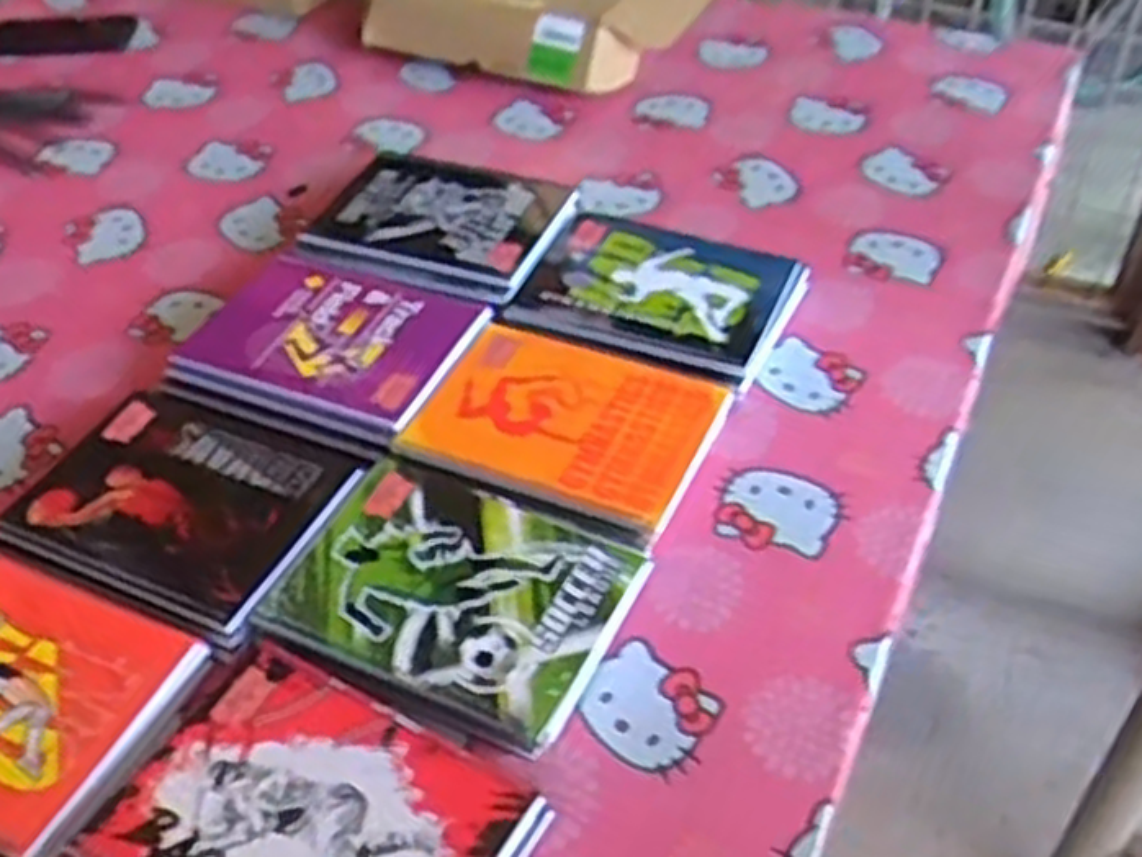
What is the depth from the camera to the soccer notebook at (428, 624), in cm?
71.3
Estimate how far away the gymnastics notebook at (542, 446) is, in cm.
81.9
